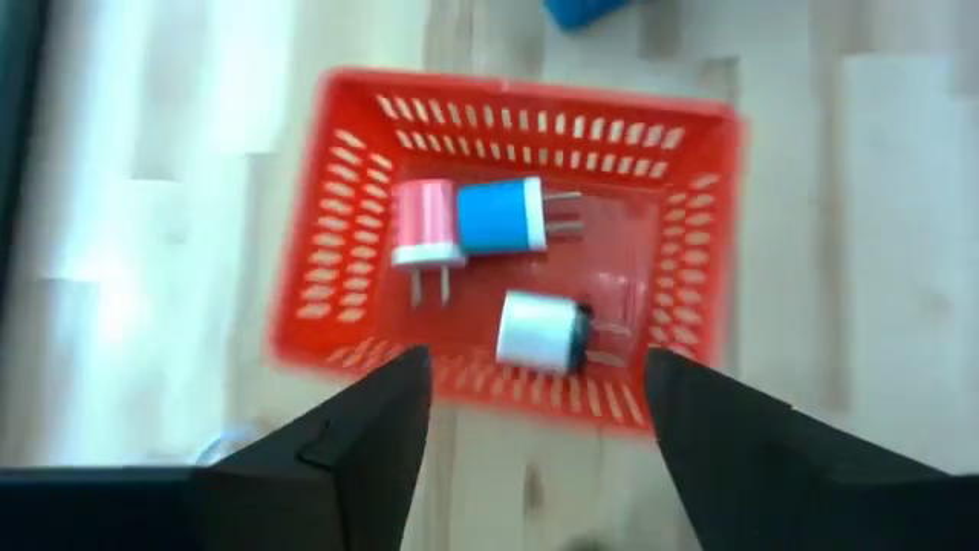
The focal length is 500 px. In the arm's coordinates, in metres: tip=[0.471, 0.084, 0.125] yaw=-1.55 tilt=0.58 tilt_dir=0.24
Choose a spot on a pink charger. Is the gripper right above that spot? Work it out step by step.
Pink charger: pixel (426, 225)
Going straight down, the gripper lands at: (553, 377)
Offset right in the image ≈ -0.049 m
Offset up in the image ≈ 0.060 m
Image right, in the arm's axes = (cos(yaw), sin(yaw)) = (cos(-1.55), sin(-1.55)) = (0.021, -1.000)
Image up, in the arm's axes = (-sin(yaw), cos(yaw)) = (1.000, 0.021)
Move = offset right · image right + offset up · image up = -0.049 · (0.021, -1.000) + 0.060 · (1.000, 0.021) = (0.059, 0.050) m
Goal = tip + move = (0.471, 0.084) + (0.059, 0.050) = (0.530, 0.134) m
Length of the move = √(0.059² + 0.050²) = 0.077 m
Lined up (within 0.02 m)? 0.077 ≥ 0.02, so no
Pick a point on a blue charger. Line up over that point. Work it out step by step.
Blue charger: pixel (505, 218)
Going straight down, the gripper lands at: (553, 377)
Offset right in the image ≈ -0.017 m
Offset up in the image ≈ 0.061 m
Image right, in the arm's axes = (cos(yaw), sin(yaw)) = (cos(-1.55), sin(-1.55)) = (0.021, -1.000)
Image up, in the arm's axes = (-sin(yaw), cos(yaw)) = (1.000, 0.021)
Move = offset right · image right + offset up · image up = -0.017 · (0.021, -1.000) + 0.061 · (1.000, 0.021) = (0.061, 0.018) m
Goal = tip + move = (0.471, 0.084) + (0.061, 0.018) = (0.532, 0.102) m
Length of the move = √(0.061² + 0.018²) = 0.064 m
Already lined up (within 0.02 m)? 0.064 ≥ 0.02, so no
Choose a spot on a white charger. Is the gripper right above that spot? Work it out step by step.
White charger: pixel (539, 331)
Going straight down, the gripper lands at: (553, 377)
Offset right in the image ≈ -0.005 m
Offset up in the image ≈ 0.017 m
Image right, in the arm's axes = (cos(yaw), sin(yaw)) = (cos(-1.55), sin(-1.55)) = (0.021, -1.000)
Image up, in the arm's axes = (-sin(yaw), cos(yaw)) = (1.000, 0.021)
Move = offset right · image right + offset up · image up = -0.005 · (0.021, -1.000) + 0.017 · (1.000, 0.021) = (0.017, 0.005) m
Goal = tip + move = (0.471, 0.084) + (0.017, 0.005) = (0.488, 0.089) m
Length of the move = √(0.017² + 0.005²) = 0.018 m
Lined up (within 0.02 m)? 0.018 < 0.02, so yes
